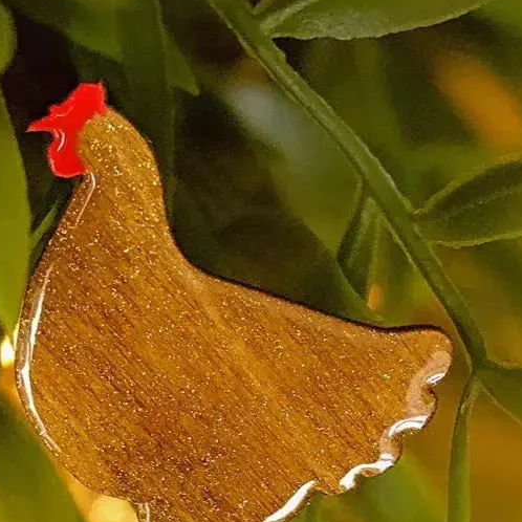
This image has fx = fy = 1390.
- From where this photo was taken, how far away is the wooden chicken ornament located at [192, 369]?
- About 123 millimetres.
